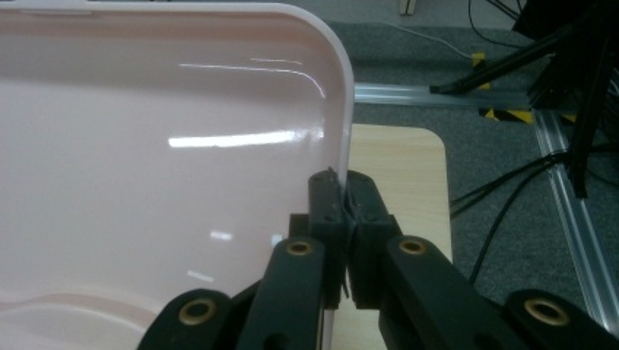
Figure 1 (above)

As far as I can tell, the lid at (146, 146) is 18.1 cm from the camera.
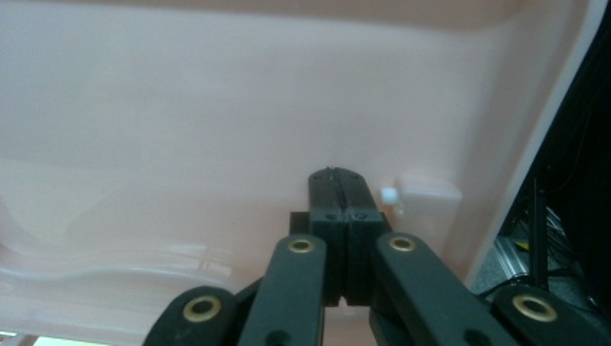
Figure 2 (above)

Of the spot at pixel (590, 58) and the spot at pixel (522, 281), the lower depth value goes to the spot at pixel (590, 58).
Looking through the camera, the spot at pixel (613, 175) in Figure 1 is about 91.0 cm away.
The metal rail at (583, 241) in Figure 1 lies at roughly 83.6 cm from the camera.
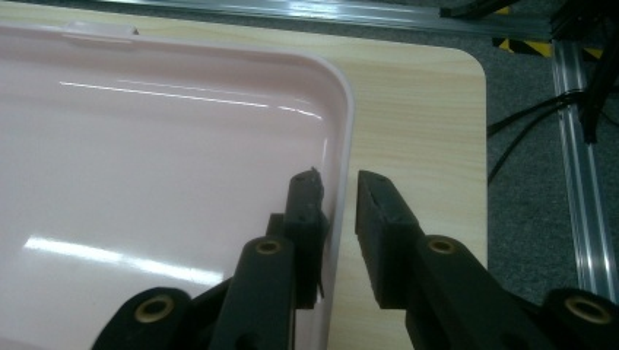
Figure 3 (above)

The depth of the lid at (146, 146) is 19.0 cm.
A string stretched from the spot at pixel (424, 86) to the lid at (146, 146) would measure 19.3 cm.
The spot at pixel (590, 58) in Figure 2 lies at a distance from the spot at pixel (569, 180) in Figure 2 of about 42.6 cm.
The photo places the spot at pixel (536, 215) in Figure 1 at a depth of 87.9 cm.
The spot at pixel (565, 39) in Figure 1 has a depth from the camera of 85.9 cm.
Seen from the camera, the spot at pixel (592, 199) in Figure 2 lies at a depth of 95.5 cm.
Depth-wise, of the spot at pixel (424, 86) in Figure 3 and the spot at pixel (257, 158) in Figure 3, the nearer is the spot at pixel (257, 158) in Figure 3.
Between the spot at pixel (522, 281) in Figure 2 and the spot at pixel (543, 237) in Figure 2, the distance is 16.0 cm.
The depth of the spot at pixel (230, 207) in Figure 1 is 17.4 cm.
